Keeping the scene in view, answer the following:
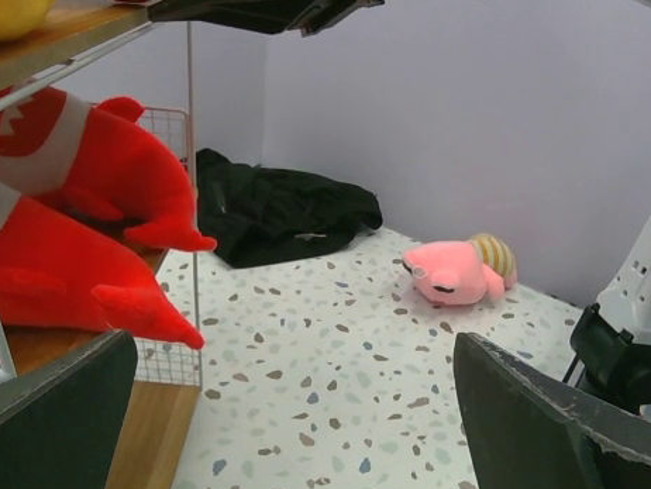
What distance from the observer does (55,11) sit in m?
0.277

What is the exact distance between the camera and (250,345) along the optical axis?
0.693 meters

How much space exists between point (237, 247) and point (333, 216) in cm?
18.3

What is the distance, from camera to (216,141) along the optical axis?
1.096m

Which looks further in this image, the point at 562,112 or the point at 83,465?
the point at 562,112

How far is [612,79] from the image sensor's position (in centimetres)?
75.2

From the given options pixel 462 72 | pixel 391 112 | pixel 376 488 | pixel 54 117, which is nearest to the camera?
pixel 54 117

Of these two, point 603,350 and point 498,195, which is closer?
point 603,350

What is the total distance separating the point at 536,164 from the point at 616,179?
11.7 centimetres

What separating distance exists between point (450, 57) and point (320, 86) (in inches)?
10.74

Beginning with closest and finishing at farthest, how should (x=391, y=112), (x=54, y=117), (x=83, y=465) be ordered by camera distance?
(x=83, y=465), (x=54, y=117), (x=391, y=112)

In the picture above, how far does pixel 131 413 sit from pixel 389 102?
67.3 cm

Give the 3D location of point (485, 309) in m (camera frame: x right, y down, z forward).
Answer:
(0.238, 0.097, 0.816)

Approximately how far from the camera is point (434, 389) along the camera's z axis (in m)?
0.659

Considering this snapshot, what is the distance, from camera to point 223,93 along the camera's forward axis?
3.492ft

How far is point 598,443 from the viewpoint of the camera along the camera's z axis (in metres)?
0.075

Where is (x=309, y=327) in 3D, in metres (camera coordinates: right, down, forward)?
(-0.022, 0.112, 0.737)

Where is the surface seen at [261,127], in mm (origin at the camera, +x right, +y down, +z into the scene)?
(-138, -251, 1185)

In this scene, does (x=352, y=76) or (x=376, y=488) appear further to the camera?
(x=352, y=76)

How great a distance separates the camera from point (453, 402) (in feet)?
2.109

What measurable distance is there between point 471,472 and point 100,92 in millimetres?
750

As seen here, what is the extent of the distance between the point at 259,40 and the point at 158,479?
2.785 feet

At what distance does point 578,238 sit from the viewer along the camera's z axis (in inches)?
33.64
